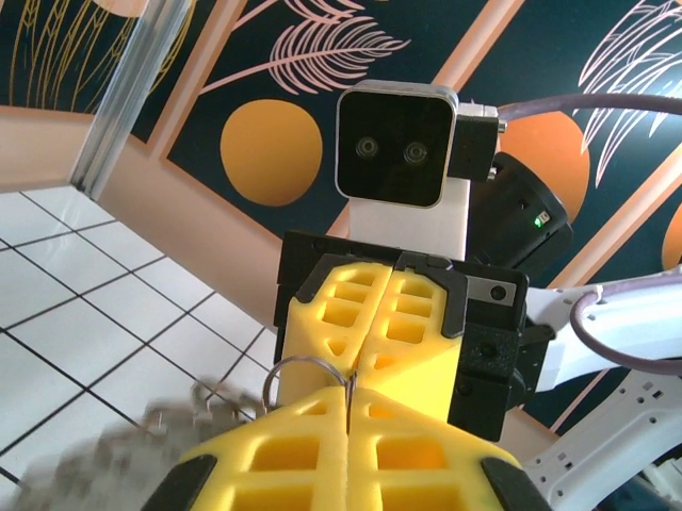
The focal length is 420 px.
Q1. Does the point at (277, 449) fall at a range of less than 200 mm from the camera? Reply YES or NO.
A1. YES

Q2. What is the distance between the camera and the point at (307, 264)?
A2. About 179 mm.

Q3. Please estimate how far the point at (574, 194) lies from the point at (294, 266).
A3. Around 620 mm.

